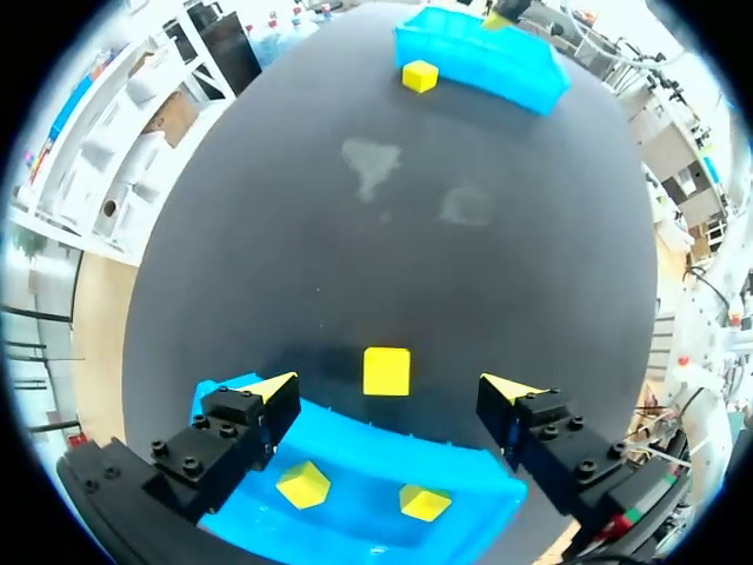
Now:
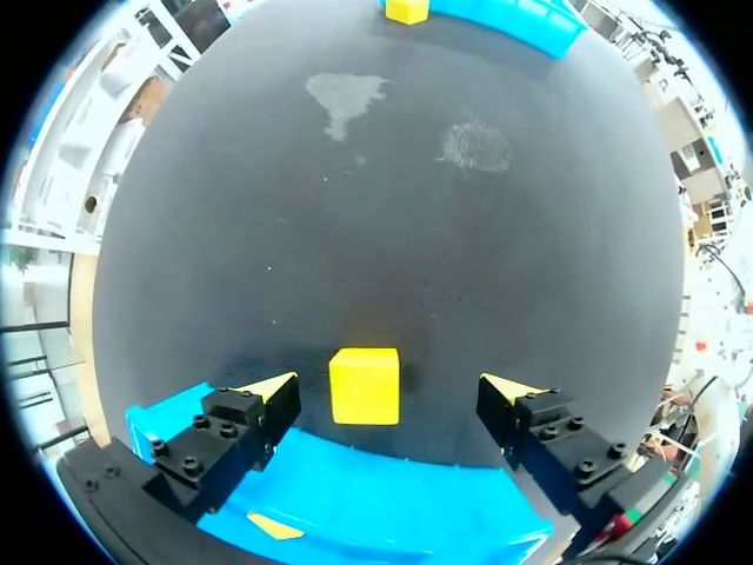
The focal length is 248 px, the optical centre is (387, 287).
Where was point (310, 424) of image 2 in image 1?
[337, 405]
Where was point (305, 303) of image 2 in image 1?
[343, 316]
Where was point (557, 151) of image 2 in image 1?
[532, 204]
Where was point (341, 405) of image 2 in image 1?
[369, 383]
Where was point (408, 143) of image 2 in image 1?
[419, 204]
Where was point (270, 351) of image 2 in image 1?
[313, 350]
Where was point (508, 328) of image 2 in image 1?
[487, 338]
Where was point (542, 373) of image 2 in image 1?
[515, 374]
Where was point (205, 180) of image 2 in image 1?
[260, 216]
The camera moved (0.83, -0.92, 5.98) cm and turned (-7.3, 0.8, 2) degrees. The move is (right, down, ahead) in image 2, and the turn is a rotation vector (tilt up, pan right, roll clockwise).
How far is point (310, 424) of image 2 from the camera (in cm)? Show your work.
Same point in image 1: (337, 405)
Lens distortion: too large to triangulate
Depth ≈ 12.7 cm
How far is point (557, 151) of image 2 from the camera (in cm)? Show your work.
Same point in image 1: (532, 204)
Lens distortion: too large to triangulate
Depth ≈ 13.3 cm
